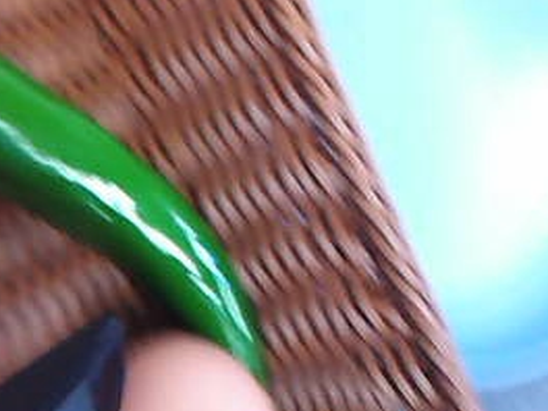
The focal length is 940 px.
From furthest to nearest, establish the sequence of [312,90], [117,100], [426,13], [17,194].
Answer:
[426,13], [117,100], [312,90], [17,194]

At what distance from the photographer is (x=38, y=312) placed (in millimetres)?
254

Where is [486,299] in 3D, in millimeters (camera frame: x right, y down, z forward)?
(82, 37, 364)

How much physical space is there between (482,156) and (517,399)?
96 millimetres

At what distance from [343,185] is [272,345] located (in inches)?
2.05

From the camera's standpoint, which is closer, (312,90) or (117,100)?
(312,90)

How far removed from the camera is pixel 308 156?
26.2cm

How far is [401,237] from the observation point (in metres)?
0.261

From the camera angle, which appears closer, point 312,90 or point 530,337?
point 312,90

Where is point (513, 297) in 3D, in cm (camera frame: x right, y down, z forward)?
(9.5, 3.7, 37.2)

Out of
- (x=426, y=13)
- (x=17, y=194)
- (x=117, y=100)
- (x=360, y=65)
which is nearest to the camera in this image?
(x=17, y=194)

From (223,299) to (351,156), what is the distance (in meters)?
0.051

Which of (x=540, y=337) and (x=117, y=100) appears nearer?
(x=117, y=100)

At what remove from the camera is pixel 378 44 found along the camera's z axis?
363 millimetres

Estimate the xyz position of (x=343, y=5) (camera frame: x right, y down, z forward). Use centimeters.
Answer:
(2.6, -7.7, 35.5)

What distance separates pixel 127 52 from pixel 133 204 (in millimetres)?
58

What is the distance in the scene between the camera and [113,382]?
0.124m

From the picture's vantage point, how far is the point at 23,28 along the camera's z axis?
0.876 feet

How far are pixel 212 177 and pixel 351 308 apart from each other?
0.054m

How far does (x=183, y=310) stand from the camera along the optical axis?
0.254 metres

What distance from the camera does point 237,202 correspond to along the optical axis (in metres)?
0.273

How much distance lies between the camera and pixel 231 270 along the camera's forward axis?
0.260 m

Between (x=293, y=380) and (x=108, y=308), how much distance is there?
0.057m
